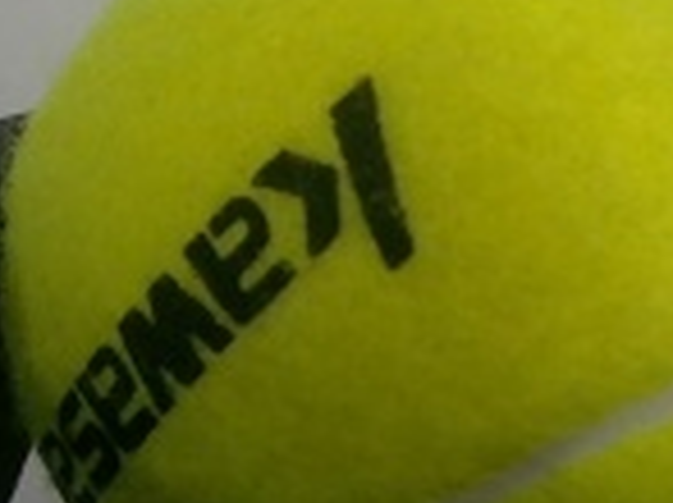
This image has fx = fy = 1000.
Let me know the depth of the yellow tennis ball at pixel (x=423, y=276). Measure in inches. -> 2.4 inches
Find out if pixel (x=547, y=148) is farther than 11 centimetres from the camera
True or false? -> false
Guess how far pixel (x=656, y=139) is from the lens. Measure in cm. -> 6.3 centimetres
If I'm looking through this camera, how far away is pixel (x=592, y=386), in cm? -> 6.1 centimetres
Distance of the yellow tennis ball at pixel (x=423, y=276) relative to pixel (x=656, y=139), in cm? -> 1.7 centimetres
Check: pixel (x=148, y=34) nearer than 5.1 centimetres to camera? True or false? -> false
